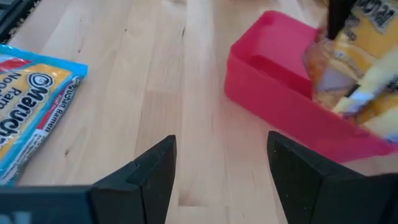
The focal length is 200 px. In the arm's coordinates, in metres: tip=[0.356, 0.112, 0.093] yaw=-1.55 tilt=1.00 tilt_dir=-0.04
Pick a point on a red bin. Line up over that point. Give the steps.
Red bin: at (274, 100)
Where the gripper would land: (199, 195)
Error right in the image ≈ 0.075 m
Error up in the image ≈ 0.086 m
Image right, in the arm's axes = (cos(yaw), sin(yaw)) = (cos(-1.55), sin(-1.55)) = (0.021, -1.000)
Image up, in the arm's axes = (-sin(yaw), cos(yaw)) = (1.000, 0.021)
Move = error right × image right + error up × image up = 0.075 × (0.021, -1.000) + 0.086 × (1.000, 0.021) = (0.088, -0.073) m
New position = tip + move = (0.356, 0.112) + (0.088, -0.073) = (0.444, 0.039) m
Distance to move = √(0.088² + (-0.073)²) = 0.114 m
Already lined up (within 0.02 m)? 0.114 ≥ 0.02, so no
